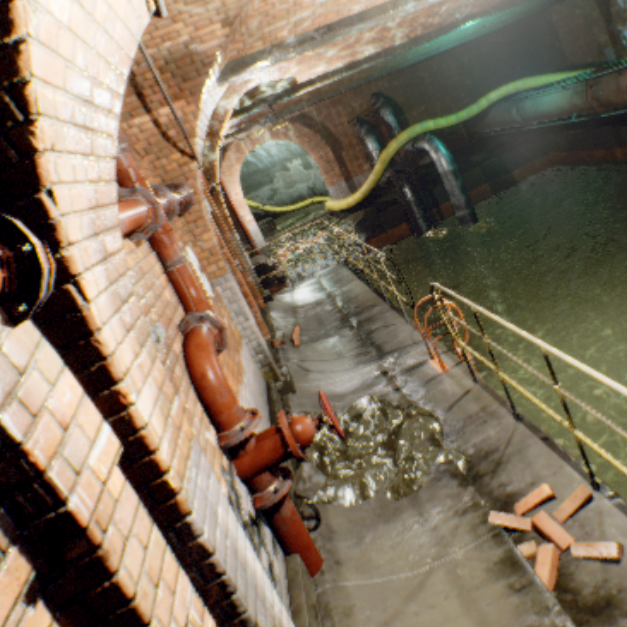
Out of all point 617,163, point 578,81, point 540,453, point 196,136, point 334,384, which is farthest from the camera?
point 617,163

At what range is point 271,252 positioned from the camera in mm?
21774

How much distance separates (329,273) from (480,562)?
11.0 m

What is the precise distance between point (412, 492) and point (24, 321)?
394 cm

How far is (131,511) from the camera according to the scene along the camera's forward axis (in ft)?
6.46

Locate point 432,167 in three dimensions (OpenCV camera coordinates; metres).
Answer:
(4.94, -6.07, 21.61)

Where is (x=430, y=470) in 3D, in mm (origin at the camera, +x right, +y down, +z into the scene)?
(1097, 1401, 5107)

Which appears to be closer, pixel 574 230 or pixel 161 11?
pixel 161 11

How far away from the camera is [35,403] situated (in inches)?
65.0

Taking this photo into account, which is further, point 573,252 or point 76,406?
point 573,252

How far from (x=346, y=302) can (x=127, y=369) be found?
31.2 feet

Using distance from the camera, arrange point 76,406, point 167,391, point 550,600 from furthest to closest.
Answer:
point 550,600
point 167,391
point 76,406

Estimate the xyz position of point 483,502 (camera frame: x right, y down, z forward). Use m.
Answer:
(1.38, 1.49, 4.44)

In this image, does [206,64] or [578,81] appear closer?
[206,64]

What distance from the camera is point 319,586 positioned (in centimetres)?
406

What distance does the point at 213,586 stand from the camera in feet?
7.34

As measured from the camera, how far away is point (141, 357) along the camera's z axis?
2230 millimetres

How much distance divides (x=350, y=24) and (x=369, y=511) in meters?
5.37

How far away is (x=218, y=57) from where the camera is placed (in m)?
5.56

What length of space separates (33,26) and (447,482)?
4.47 metres

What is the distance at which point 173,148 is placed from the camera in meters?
6.17

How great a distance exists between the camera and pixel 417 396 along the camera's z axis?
6648 mm

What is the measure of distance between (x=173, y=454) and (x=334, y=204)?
764 inches
